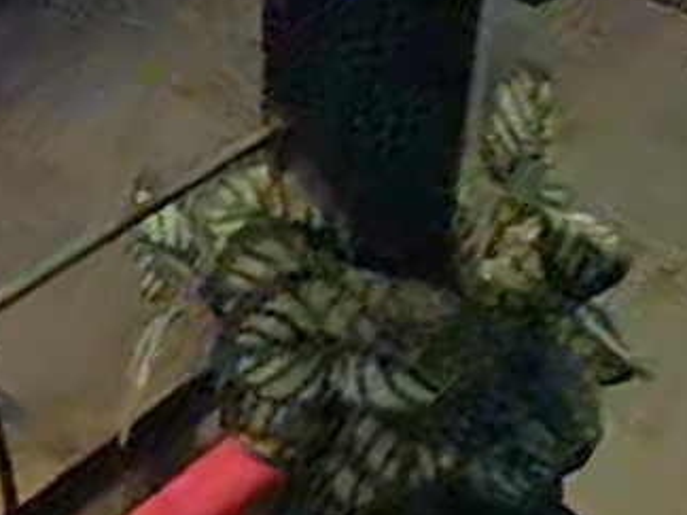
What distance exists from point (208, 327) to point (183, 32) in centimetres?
14.2

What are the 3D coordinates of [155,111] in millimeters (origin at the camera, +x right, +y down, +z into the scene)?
(-95, -74, 693)

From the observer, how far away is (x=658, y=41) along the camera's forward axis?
1.953 feet

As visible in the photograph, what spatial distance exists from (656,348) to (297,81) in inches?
8.58

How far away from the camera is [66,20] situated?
0.661 metres

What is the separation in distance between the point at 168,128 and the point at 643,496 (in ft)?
1.015

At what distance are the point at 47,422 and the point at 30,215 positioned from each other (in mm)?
128

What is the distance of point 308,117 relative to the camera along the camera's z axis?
680 millimetres

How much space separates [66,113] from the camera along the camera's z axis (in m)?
0.702

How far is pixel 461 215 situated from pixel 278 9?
0.137 m

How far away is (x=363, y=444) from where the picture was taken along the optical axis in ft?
2.179

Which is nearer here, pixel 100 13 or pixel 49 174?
pixel 100 13

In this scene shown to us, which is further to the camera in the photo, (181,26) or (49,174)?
(49,174)

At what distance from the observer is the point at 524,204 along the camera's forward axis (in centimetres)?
63.5

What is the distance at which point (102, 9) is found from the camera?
65.3 cm

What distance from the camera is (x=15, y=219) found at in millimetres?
748

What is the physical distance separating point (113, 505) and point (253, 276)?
14.8 centimetres

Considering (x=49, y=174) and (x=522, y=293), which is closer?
(x=522, y=293)

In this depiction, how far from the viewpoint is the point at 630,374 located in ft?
2.264

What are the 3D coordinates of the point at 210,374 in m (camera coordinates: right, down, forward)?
(-0.065, 0.057, 0.674)

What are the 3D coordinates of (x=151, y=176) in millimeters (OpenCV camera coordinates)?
(-102, -43, 725)
